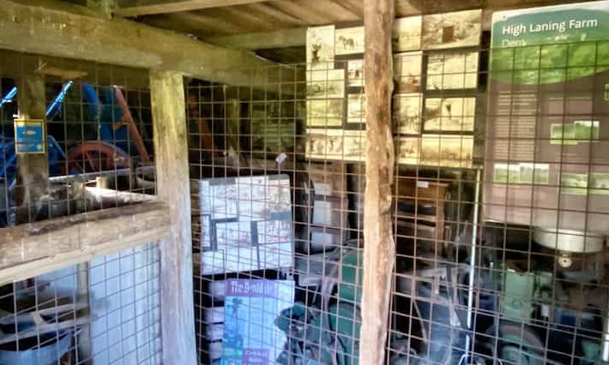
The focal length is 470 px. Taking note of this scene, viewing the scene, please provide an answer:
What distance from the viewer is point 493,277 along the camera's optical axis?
2384mm

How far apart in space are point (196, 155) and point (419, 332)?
1.90 meters

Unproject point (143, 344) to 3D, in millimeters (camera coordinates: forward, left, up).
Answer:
(2379, 827, -839)

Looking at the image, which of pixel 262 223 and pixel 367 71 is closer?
pixel 367 71

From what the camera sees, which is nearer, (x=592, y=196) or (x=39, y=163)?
(x=592, y=196)

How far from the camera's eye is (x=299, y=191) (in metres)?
2.92

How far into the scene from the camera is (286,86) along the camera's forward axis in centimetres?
313

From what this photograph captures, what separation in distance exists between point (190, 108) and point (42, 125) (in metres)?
1.33

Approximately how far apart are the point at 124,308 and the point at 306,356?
1.01 meters

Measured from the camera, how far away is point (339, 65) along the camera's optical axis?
2076 mm

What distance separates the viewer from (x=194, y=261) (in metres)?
2.70

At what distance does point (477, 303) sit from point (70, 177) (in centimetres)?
211

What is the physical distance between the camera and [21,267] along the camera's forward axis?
67.4 inches

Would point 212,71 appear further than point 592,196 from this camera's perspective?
Yes

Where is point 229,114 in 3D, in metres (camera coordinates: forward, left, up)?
(3.64, 0.57, 0.51)

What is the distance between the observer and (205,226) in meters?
2.58

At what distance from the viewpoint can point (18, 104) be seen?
204 cm

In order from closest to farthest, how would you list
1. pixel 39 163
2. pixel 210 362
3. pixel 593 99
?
pixel 593 99
pixel 39 163
pixel 210 362

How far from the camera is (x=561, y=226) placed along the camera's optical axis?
1635 mm

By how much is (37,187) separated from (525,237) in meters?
2.43

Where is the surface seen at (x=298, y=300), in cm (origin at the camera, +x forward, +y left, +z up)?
(268, 4, -68)

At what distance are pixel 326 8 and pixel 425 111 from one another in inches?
22.2

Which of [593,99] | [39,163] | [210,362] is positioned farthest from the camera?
[210,362]
